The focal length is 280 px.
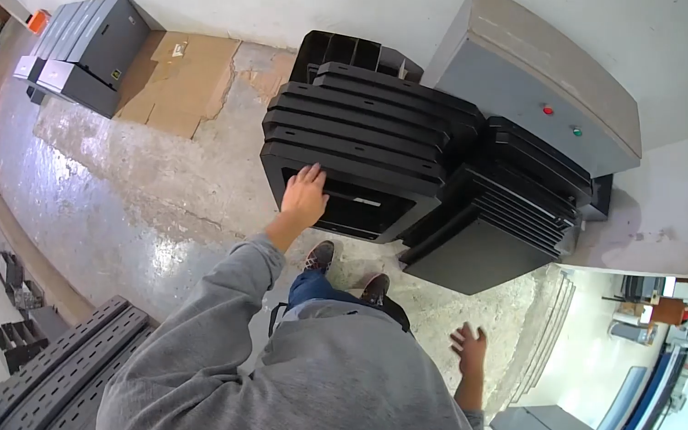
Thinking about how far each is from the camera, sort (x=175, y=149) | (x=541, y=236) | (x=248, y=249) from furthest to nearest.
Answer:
1. (x=175, y=149)
2. (x=541, y=236)
3. (x=248, y=249)

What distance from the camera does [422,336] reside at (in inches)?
54.14

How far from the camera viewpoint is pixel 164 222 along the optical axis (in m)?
1.275

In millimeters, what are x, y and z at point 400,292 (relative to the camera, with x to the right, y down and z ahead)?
(281, 392, 1358)

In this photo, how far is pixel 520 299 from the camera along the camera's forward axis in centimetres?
141.8

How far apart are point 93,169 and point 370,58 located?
5.794ft

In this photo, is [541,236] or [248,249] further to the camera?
[541,236]

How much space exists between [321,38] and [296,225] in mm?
862

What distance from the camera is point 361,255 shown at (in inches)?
53.42

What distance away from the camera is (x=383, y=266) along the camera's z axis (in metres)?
1.354

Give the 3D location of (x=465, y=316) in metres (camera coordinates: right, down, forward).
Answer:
(0.670, 0.570, 1.392)

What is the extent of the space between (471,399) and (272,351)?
0.382m

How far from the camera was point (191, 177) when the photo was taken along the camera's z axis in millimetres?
1307

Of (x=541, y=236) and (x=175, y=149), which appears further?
(x=175, y=149)

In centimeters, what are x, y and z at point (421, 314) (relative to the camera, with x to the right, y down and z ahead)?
(40.2, 52.7, 138.4)

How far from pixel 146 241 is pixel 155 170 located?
0.389 m

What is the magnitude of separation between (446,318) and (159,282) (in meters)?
1.577

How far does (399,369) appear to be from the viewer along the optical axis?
0.287m

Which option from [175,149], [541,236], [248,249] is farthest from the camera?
[175,149]

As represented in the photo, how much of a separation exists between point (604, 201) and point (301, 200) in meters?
1.596

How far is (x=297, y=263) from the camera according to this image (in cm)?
131.5

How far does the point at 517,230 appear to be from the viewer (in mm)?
851
